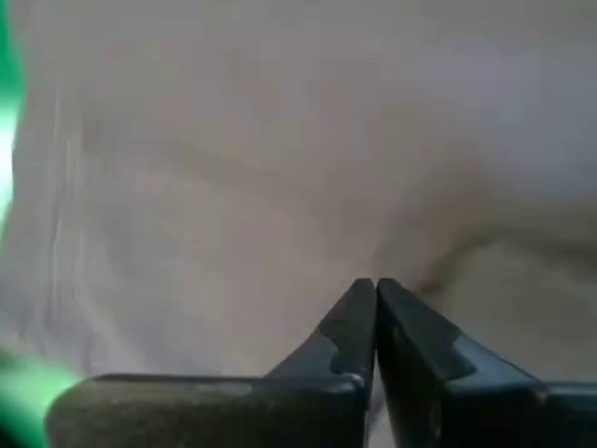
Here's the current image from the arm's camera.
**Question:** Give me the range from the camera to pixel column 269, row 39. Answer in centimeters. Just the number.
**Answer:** 13.5

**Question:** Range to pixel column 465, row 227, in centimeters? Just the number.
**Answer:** 11.4

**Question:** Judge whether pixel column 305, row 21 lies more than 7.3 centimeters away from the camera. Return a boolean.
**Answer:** True

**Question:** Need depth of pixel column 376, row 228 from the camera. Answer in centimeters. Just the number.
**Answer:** 12.7

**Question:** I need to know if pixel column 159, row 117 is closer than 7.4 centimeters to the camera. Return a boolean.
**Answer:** False

